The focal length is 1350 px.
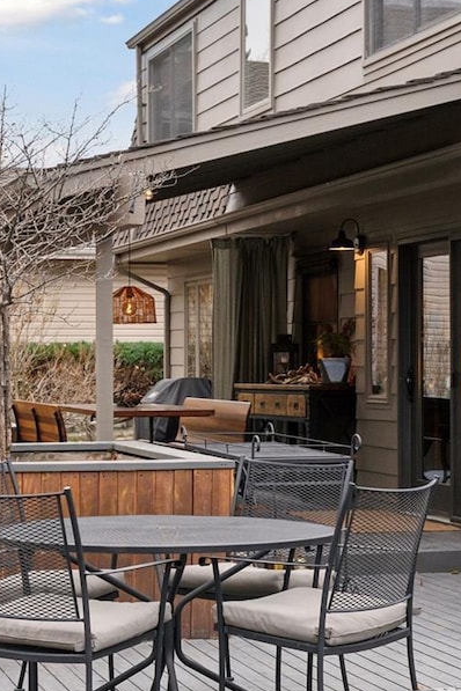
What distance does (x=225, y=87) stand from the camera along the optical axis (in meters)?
13.6

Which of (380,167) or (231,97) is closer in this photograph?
(380,167)

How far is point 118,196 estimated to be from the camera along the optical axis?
7.78 meters

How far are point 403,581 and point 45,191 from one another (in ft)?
12.1

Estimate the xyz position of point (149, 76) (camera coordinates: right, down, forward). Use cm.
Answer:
(-95, -315, 1602)

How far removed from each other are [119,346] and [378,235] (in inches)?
445

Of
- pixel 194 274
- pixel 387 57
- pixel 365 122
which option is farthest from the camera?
pixel 194 274

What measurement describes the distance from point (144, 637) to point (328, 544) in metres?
1.06

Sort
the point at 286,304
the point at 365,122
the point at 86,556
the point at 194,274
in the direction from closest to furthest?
the point at 86,556 → the point at 365,122 → the point at 286,304 → the point at 194,274

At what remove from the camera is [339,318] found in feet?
39.8

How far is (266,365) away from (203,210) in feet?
5.80

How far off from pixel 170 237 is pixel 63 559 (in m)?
9.16

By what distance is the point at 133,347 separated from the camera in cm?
2234

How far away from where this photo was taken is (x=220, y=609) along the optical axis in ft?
16.2

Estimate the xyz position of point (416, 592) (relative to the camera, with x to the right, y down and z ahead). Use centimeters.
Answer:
(111, 148, 809)

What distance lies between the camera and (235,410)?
1108 centimetres

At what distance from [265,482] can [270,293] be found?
6762mm

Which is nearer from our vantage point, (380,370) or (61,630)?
(61,630)

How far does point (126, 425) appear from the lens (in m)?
21.1

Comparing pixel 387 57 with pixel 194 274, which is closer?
pixel 387 57

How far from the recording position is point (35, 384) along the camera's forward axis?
19769 millimetres

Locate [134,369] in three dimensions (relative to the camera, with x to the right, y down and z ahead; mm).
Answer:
(-1573, 400, 22225)

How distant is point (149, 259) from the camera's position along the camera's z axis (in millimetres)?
15992
